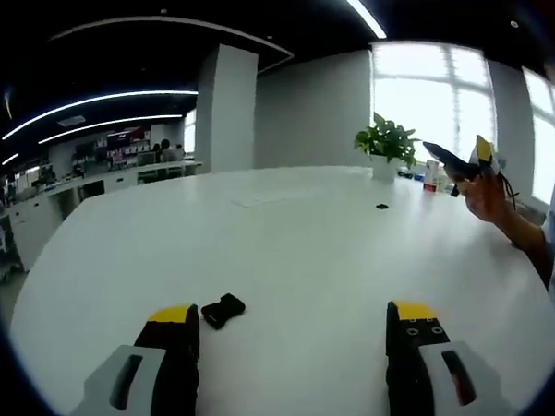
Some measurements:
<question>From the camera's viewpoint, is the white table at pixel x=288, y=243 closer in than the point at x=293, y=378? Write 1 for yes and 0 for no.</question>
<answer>0</answer>
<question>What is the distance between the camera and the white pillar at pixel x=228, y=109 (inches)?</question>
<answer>97.6 in from the camera.</answer>
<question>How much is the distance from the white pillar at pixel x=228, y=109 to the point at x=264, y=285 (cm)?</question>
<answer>Straight line: 283.4 cm.</answer>
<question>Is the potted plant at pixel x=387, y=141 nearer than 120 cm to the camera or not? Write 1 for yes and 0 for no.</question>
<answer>1</answer>
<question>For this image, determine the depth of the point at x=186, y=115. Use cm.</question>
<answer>518.6 cm from the camera.</answer>
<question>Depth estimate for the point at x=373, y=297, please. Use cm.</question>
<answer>The point at x=373, y=297 sits about 14.1 cm away.</answer>
